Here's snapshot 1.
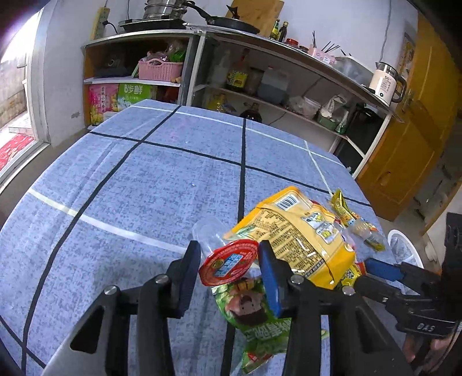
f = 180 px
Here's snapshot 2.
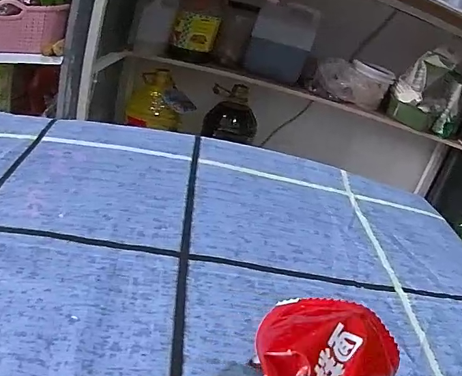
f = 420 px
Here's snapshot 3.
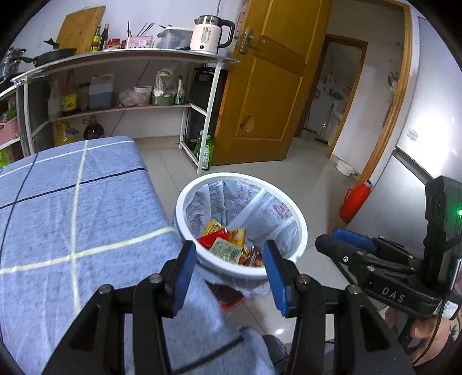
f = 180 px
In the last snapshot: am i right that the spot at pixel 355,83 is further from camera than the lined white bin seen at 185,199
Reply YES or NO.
YES

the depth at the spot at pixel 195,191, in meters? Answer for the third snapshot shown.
I'd say 0.345 m.

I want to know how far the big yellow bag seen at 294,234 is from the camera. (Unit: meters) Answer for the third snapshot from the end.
It's 0.143 m away.

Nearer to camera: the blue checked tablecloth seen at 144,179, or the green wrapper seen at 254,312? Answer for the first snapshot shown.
That would be the green wrapper.

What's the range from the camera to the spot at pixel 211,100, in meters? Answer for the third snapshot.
Depth: 0.829 m.

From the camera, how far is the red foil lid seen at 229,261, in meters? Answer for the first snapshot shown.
The camera is 0.108 m from the red foil lid seen at 229,261.

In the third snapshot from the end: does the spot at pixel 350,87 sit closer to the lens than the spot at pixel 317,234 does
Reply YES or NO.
NO

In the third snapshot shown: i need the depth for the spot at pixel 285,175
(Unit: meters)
The depth is 1.392 m.

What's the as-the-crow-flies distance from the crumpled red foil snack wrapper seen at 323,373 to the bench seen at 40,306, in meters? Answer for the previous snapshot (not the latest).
Close to 0.172 m.

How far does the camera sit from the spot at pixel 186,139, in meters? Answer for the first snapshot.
About 0.278 m from the camera.

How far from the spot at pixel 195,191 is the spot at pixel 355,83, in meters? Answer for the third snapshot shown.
They're about 2.592 m apart.

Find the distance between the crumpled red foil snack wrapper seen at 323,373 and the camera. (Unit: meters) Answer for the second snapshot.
0.104 m or so.

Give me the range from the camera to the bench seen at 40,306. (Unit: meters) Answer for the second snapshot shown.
0.212 m or so.

